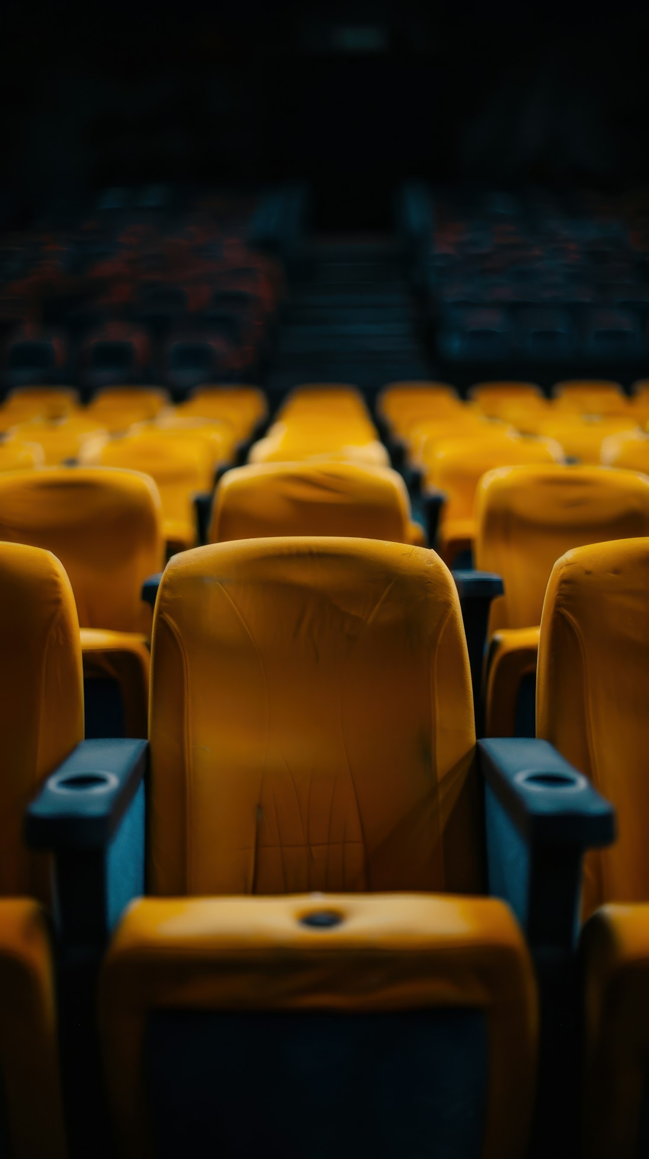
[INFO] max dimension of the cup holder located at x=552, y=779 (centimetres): 9
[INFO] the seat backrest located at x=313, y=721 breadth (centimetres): 47
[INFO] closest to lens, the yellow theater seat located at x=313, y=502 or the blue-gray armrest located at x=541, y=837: blue-gray armrest
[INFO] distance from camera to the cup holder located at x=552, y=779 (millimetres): 1896
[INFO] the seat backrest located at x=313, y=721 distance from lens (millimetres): 2110
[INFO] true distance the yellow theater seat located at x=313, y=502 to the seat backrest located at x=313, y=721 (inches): 50
